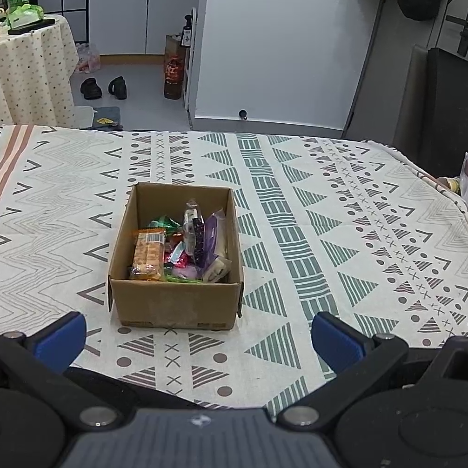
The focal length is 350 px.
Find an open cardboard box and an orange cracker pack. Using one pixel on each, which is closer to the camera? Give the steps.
Open cardboard box: pixel (177, 304), depth ≈ 38.9 cm
Orange cracker pack: pixel (149, 254), depth ≈ 44.5 cm
Depths: 38.9 < 44.5
Closer to the camera: open cardboard box
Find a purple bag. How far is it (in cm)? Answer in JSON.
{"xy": [209, 237], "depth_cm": 48.9}
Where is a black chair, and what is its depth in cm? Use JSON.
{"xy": [460, 107], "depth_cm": 77.1}
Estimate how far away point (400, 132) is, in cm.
87.8
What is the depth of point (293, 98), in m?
1.724
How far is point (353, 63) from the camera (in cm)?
157.7
